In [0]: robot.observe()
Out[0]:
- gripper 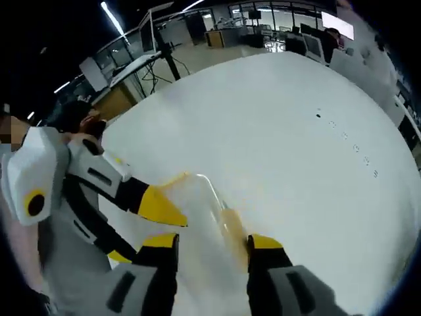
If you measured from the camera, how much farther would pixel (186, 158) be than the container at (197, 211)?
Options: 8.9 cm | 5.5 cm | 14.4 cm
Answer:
5.5 cm
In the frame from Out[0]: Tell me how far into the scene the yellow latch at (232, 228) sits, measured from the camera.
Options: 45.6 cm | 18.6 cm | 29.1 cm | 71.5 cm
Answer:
18.6 cm
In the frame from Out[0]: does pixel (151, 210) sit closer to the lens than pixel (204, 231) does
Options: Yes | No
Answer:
Yes
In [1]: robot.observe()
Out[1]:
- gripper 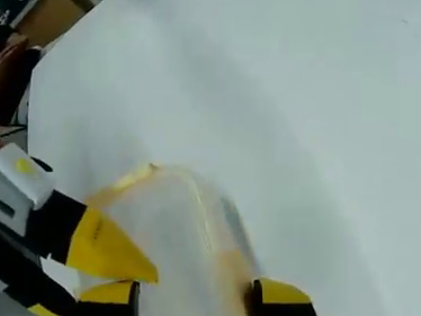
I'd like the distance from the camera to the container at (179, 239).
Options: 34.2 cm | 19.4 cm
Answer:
19.4 cm
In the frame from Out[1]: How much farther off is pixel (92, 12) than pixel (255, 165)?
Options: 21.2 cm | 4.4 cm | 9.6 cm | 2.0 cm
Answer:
21.2 cm
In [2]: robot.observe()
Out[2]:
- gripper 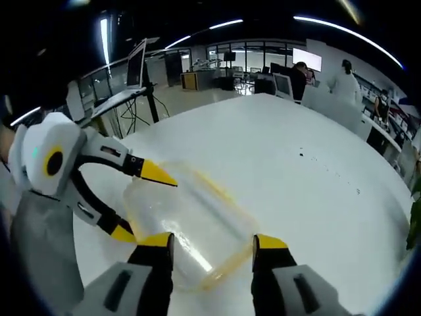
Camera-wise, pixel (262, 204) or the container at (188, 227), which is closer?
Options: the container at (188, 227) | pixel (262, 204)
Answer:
the container at (188, 227)
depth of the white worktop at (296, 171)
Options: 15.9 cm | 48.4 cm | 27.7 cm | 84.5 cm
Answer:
27.7 cm
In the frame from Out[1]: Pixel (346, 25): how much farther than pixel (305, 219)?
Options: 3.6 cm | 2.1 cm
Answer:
3.6 cm
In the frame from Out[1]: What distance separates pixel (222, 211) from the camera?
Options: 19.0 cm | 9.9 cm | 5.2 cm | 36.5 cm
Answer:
19.0 cm
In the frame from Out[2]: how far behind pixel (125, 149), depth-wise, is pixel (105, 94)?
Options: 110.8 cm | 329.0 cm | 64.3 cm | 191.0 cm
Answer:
329.0 cm
